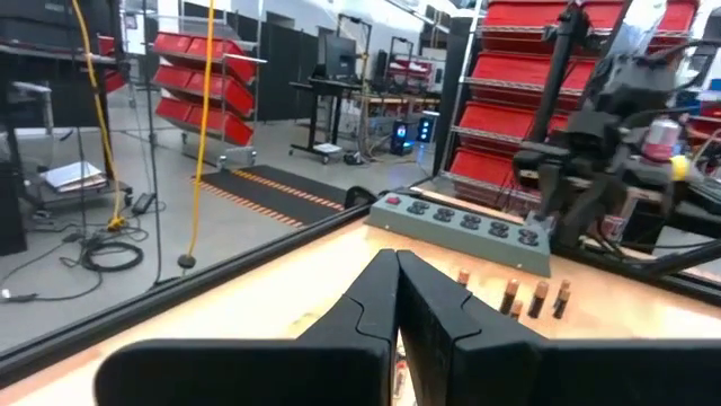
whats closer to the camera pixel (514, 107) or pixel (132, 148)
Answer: pixel (514, 107)
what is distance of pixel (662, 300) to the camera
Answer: 0.60 m
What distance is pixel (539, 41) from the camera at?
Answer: 2.45 m
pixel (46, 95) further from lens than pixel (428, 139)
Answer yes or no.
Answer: no
